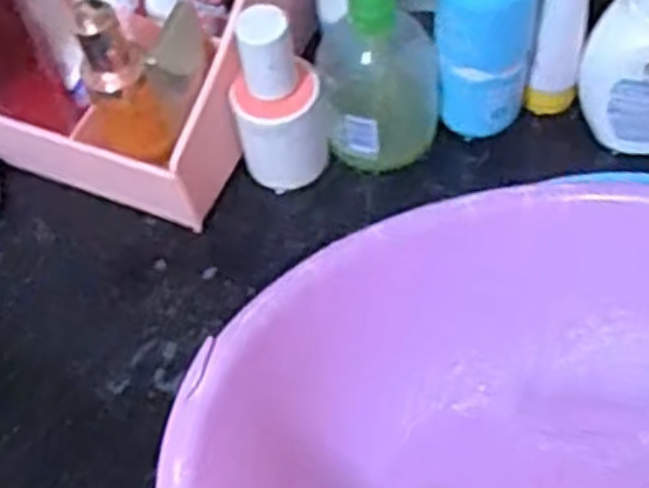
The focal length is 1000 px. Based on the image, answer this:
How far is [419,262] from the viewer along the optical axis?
1.773 feet

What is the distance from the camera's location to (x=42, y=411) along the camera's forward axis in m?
0.562

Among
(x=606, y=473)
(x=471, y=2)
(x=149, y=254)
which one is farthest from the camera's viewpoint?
(x=149, y=254)

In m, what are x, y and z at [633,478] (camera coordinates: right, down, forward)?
(0.153, 0.116, 0.489)

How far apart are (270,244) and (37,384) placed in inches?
6.13

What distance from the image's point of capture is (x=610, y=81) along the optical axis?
572 mm

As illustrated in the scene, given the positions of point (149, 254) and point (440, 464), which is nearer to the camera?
point (440, 464)

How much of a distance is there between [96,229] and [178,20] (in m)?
0.142

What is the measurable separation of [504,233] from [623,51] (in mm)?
123

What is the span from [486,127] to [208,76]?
0.566 ft

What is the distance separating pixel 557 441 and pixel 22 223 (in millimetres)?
341

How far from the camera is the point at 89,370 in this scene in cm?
57.0

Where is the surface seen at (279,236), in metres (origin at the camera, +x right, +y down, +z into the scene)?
(-0.027, -0.004, 0.606)

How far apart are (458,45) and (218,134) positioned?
14.8 centimetres

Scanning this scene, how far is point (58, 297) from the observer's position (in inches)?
23.49

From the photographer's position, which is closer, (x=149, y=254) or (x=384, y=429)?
(x=384, y=429)

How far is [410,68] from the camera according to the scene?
0.598 meters

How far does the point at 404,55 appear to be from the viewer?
0.594m

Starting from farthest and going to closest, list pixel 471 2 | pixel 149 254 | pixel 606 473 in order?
pixel 149 254 > pixel 471 2 > pixel 606 473

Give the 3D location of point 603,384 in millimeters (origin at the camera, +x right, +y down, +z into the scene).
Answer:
(150, 76, 532)

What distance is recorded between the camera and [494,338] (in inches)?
21.67

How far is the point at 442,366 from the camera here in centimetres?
54.6
